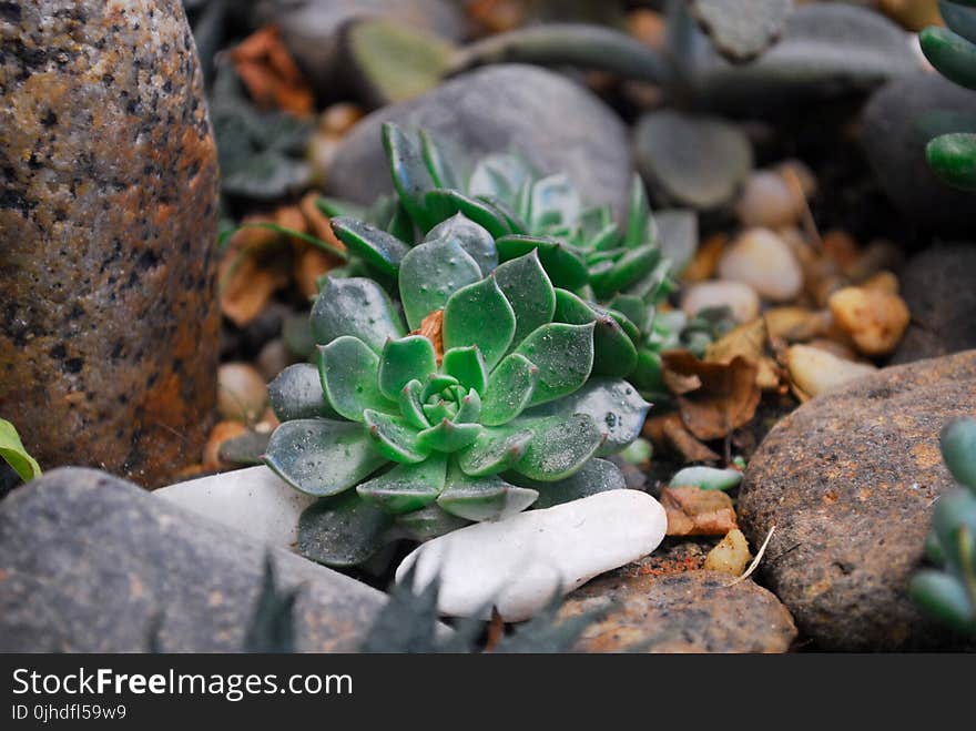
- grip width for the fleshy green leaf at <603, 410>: 2.0 cm
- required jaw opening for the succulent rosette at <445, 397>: 9.3 cm
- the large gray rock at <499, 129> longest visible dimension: 9.7 cm
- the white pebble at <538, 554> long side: 6.7 cm
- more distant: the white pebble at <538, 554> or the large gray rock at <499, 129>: the large gray rock
